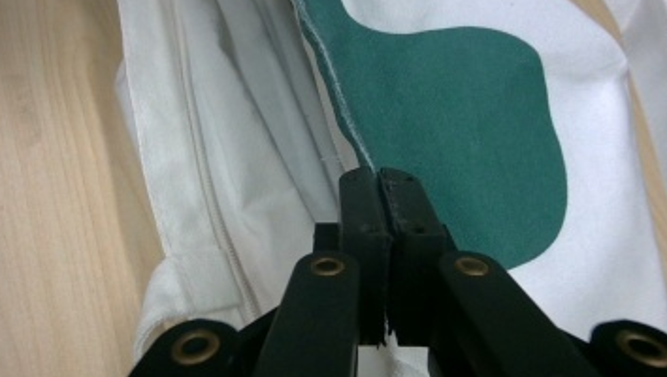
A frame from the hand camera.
larger camera distance pixel 468,285 or pixel 65,304	pixel 65,304
depth of pixel 330,242 (millimetres)	88
distance camera to pixel 63,296 (millimetres)	177
Euclidean pixel 65,304–pixel 330,242 (millimetres)	149
pixel 151,249 depth from viewpoint (millimetres)	190
pixel 68,376 distance from lens (millimetres)	170
range to pixel 187,240 (millimetres)	167
